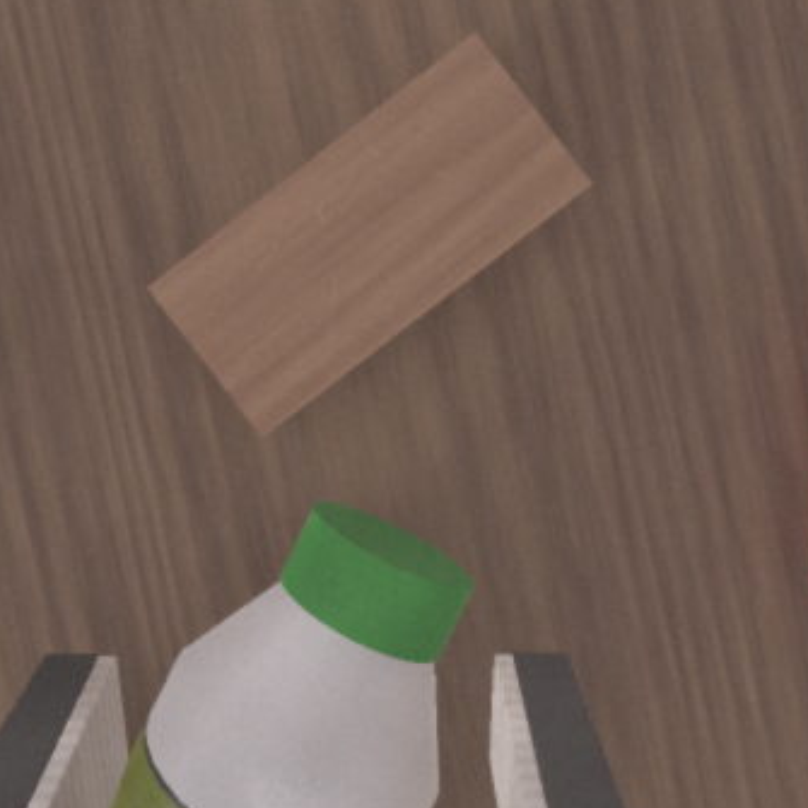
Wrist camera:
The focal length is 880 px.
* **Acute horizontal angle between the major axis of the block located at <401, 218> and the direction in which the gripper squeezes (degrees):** 37°
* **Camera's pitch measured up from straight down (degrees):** 4°
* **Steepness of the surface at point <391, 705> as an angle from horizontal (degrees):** 42°
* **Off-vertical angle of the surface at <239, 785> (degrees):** 73°
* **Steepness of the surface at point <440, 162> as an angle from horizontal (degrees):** 0°
